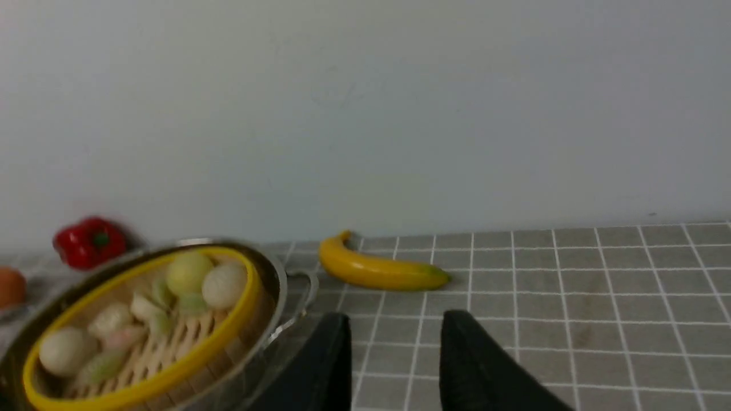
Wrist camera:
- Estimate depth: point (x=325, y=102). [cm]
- 59.3 cm.
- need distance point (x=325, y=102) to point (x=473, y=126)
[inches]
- 6.7 in.
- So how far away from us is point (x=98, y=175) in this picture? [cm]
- 71.1 cm.
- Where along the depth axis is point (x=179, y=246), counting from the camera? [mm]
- 608 mm.
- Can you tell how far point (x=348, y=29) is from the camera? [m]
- 0.540 m.
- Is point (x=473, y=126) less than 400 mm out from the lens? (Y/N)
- N.
